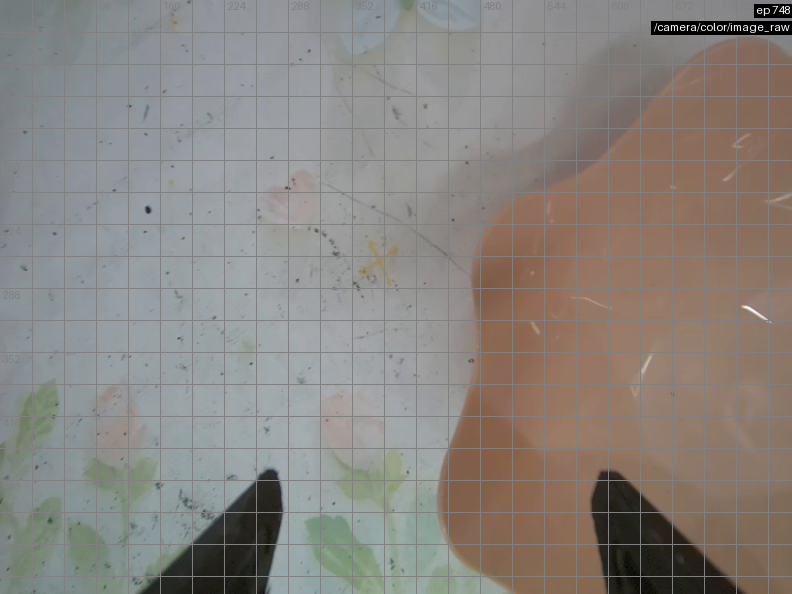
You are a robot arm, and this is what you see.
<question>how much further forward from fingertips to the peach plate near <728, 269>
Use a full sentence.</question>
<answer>The approach depth from the fingertips to the peach plate near <728, 269> is about 10.4 centimeters.</answer>
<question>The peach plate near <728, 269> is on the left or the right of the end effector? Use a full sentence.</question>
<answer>Aligning the TCP with the peach plate near <728, 269> requires a shift to the right.</answer>
